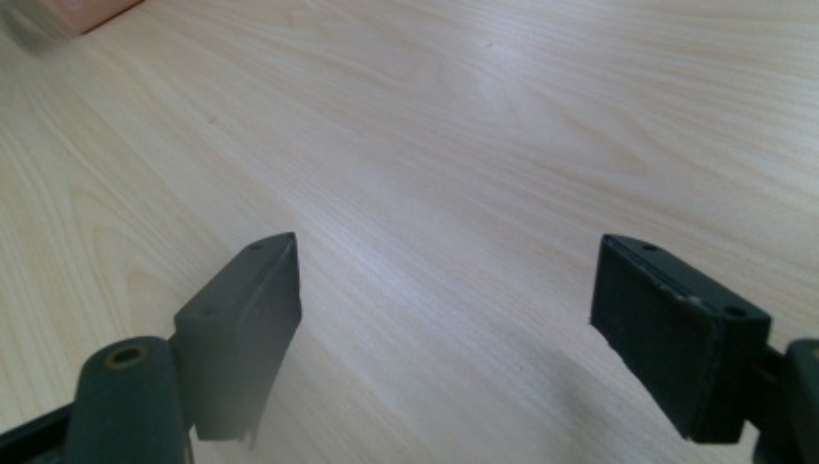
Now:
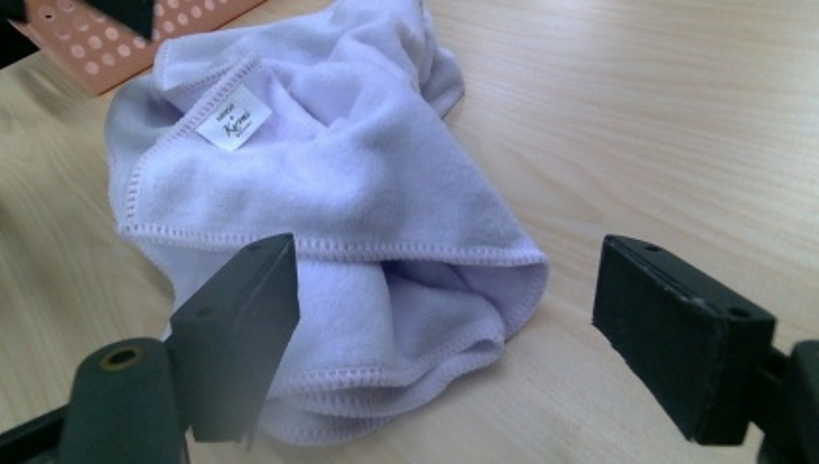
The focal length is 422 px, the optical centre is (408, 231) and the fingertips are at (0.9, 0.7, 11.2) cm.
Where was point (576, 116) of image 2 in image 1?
[615, 55]
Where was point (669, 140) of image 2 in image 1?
[725, 81]
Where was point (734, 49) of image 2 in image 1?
out of view
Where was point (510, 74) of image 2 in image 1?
[537, 8]
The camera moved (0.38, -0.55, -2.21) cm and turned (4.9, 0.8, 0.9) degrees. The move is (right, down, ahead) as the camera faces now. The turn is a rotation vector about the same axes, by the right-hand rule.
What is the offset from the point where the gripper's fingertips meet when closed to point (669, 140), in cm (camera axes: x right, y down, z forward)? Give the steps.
Match in image 1: (725, 81)
Lens distortion: small
Without the rotation = (725, 81) rotated by (-4.9, -0.8, -0.9) degrees = (706, 117)
Disparity in x = 706 − 669 = 37 px
Pixels from centre = 706 − 408 = 298 px
Depth = (focal length × move right − pixels from centre × move ahead) / disparity = (422 × 0.38 − 298 × (-2.21)) / 37 = (160.36 − (-658.58)) / 37 = 818.94 / 37 = 22.1 cm
Right of the camera = (x − centre x) × depth / focal length = (669 − 408) × 22.1 / 422 = 13.7 cm
Down from the camera = (y − centre y) × depth / focal length = (140 − 231) × 22.1 / 422 = -4.8 cm
Offset = (right, down, depth) − fingertips = (13.7, -4.8, 22.1) − (0.9, 0.7, 11.2) = (12.8, -5.5, 10.9) cm
Between the fingers? no
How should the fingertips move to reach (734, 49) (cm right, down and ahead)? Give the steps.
Match in image 1: out of view, so can't triangulate
Estimated depth ≈ 25.0 cm
Right of the camera ≈ 19.6 cm
Down from the camera ≈ -10.9 cm
Offset = (right, down, depth) − fingertips = (19.6, -10.9, 25.0) − (0.9, 0.7, 11.2) = (18.7, -11.6, 13.8) cm
Between the fingers? no
